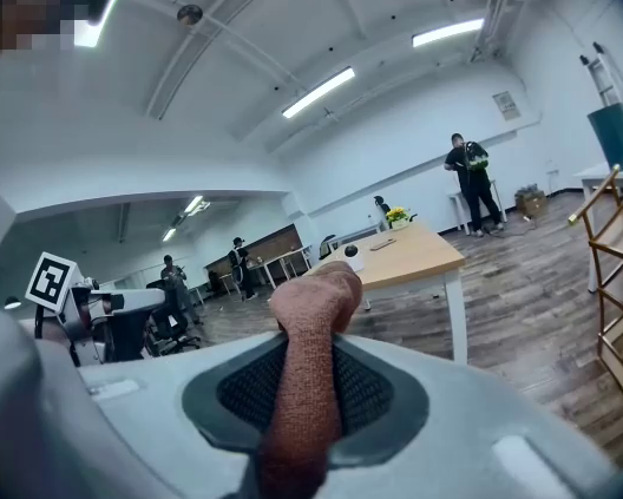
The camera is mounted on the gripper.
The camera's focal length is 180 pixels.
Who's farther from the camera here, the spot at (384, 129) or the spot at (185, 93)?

That's the spot at (384, 129).

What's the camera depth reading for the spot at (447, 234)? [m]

Looks like 3.0 m.

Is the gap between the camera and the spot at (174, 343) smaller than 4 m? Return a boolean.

true

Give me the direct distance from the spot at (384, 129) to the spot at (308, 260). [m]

3.3 m

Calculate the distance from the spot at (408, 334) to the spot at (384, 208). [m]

2.2 m

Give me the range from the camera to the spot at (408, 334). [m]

The spot at (408, 334) sits about 1.2 m away.

